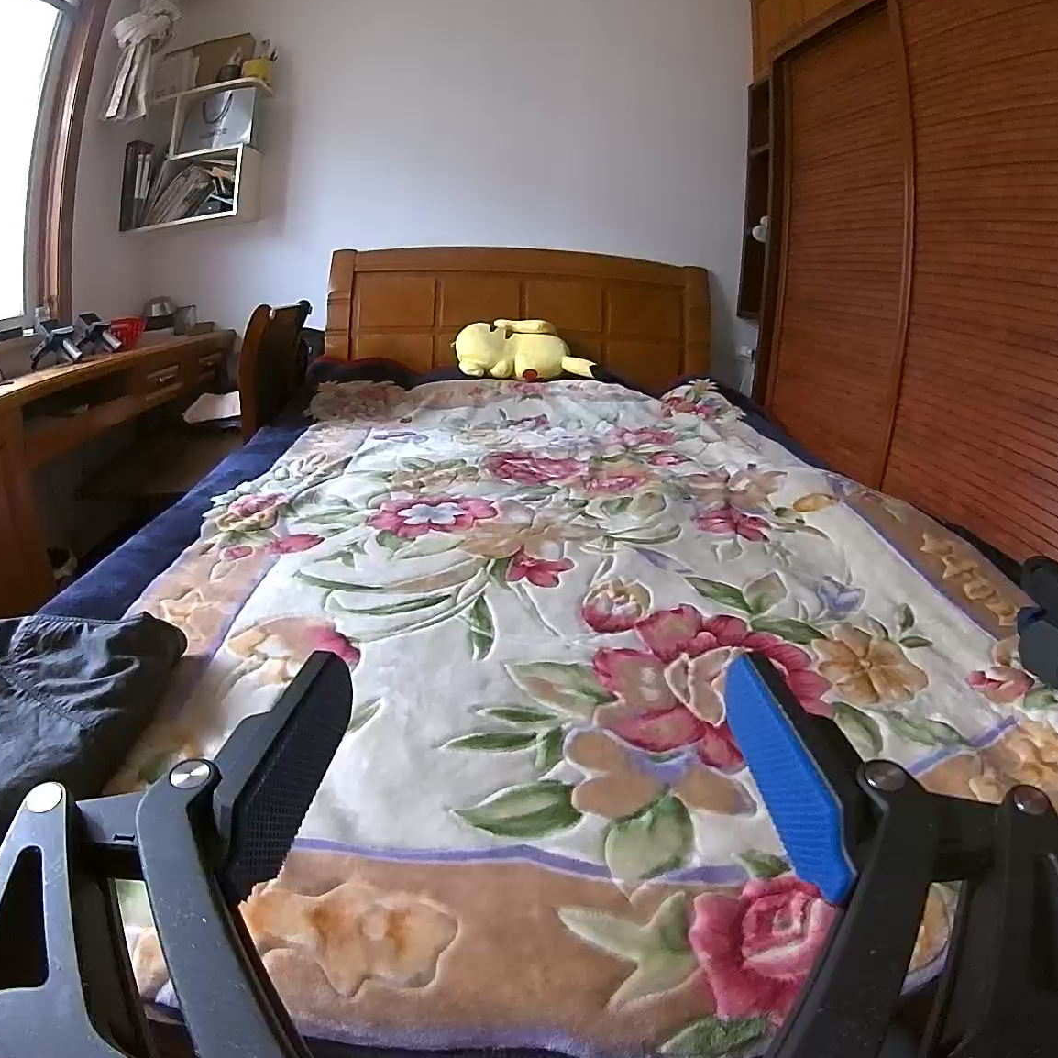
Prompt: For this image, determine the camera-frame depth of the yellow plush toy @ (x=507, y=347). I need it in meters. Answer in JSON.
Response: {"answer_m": 1.779}

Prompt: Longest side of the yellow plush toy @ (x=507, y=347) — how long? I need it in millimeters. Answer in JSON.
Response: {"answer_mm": 362}

